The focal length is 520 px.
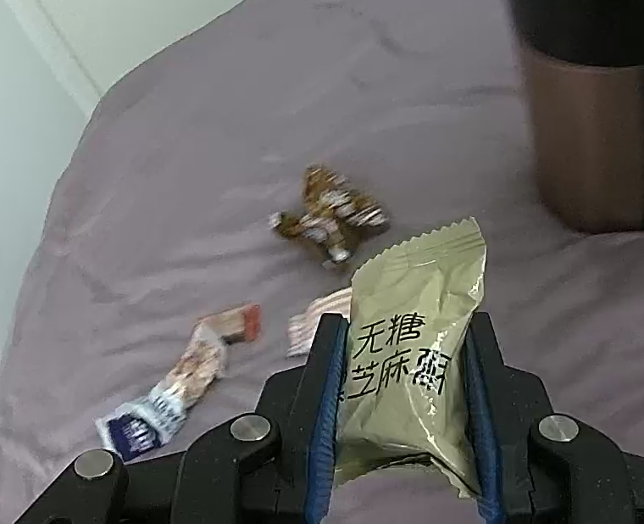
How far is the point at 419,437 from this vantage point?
0.289ft

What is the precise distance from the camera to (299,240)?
424 mm

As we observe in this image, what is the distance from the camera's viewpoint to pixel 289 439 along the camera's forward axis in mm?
82

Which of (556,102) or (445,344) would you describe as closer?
(445,344)

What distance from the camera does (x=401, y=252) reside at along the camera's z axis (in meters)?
0.123

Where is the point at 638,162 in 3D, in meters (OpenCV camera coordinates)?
(0.191, -0.057, 0.270)

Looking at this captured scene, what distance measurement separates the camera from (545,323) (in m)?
0.291

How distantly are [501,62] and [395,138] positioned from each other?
0.455 feet

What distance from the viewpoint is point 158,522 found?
0.236 feet

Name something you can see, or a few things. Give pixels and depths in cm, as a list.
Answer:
- olive-green snack packet (410, 360): 9.9 cm

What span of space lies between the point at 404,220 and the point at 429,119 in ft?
0.401

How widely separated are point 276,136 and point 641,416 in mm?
469

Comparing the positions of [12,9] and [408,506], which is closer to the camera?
[408,506]

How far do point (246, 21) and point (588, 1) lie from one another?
87.1 centimetres

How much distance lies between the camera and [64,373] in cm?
48.4

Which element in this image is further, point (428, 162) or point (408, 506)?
point (428, 162)

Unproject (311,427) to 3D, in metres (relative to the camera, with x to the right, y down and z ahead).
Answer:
(-0.002, 0.027, 0.083)

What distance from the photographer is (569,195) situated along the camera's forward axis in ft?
1.058
